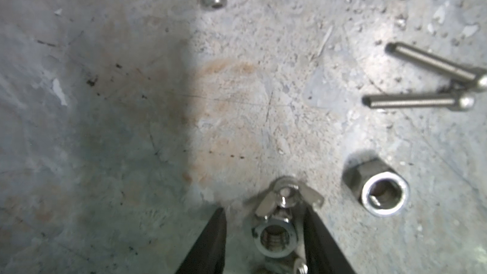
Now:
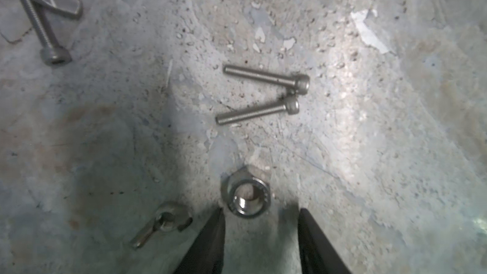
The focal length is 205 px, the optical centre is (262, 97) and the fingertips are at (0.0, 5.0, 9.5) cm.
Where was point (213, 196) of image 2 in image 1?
[336, 181]
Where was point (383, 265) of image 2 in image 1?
out of view
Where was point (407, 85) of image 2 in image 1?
out of view
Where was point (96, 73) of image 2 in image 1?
[247, 26]
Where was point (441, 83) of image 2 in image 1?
out of view
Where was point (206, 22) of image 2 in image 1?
out of view
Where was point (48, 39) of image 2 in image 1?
out of view
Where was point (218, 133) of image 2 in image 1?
[360, 115]
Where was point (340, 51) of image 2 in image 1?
out of view
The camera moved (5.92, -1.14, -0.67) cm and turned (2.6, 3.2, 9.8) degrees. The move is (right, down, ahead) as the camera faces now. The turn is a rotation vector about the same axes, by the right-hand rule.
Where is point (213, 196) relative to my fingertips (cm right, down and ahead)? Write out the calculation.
In image 1: (336, 181)
Lens distortion: small
Without the rotation = (336, 181) rotated by (-2.6, -3.2, -9.8) degrees = (338, 177)
Shift in x = 338 - 213 = 125 px
Pixels from centre = 338 - 262 = 76 px
Depth = (focal length * move right - pixels from centre * move ahead) / shift = (205 * 5.92 - 76 * (-0.67)) / 125 = (1213.6 - (-50.92)) / 125 = 1264.52 / 125 = 10.1 cm
Right of the camera: about -2.4 cm
Down from the camera: about 4.6 cm
Offset = (right, down, depth) - fingertips = (-2.4, 4.6, 10.1) - (0.0, 5.0, 9.5) = (-2.4, -0.4, 0.6) cm
Would the fingertips close on that exact spot? maybe
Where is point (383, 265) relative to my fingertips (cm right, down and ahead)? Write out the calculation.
In image 1: out of view, so can't triangulate
Estimated depth: about 11.3 cm
Right of the camera: about 6.7 cm
Down from the camera: about 8.7 cm
Offset = (right, down, depth) - fingertips = (6.7, 8.7, 11.3) - (0.0, 5.0, 9.5) = (6.7, 3.7, 1.8) cm
Would the fingertips close on that exact spot? no
